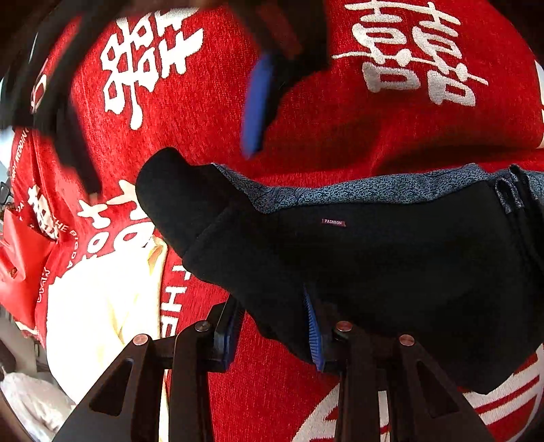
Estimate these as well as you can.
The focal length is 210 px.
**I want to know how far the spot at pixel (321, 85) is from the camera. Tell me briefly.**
The camera is 17.9 centimetres from the spot at pixel (321, 85).

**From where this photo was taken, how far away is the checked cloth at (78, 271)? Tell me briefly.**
I can't find the checked cloth in this picture.

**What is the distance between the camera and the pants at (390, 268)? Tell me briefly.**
Around 14.6 centimetres.

